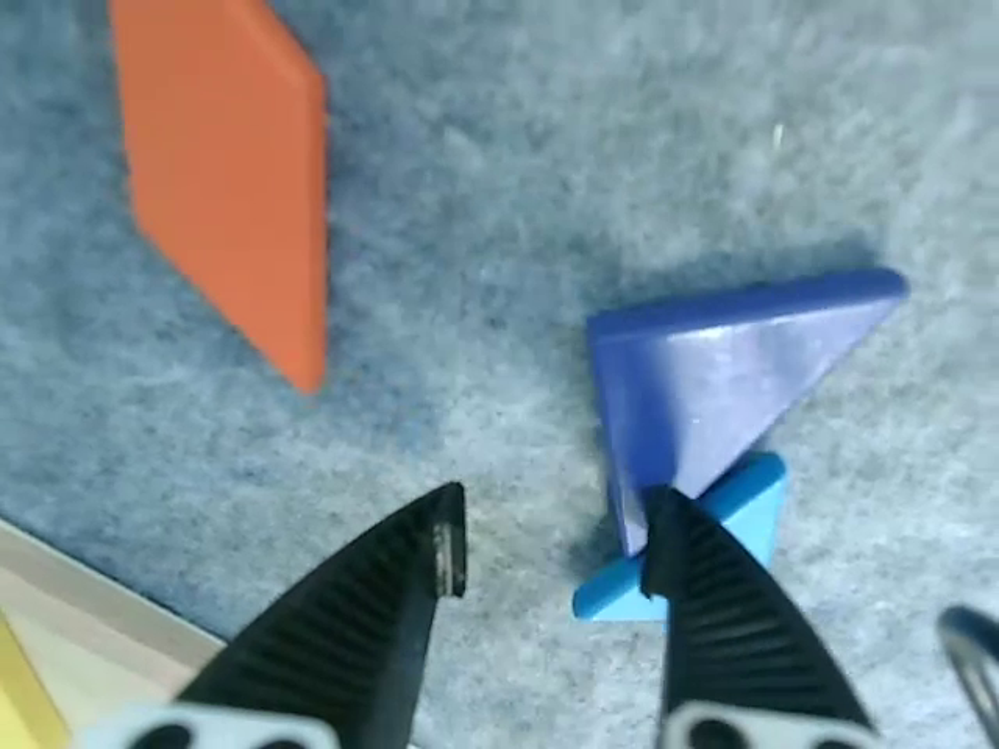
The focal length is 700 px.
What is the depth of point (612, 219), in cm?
10.9
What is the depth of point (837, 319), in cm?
10.6
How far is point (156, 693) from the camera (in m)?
0.157
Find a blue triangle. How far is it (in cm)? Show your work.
Pixel: (695, 373)
Edges: (657, 303), (772, 424)
Apparent size = sqrt((772 - 657)^2 + (424 - 303)^2) = 167 px
True size ≈ 2.8 cm
Depth = focal length * true size / apparent size = 700 * 2.8 / 167 = 11.7 cm
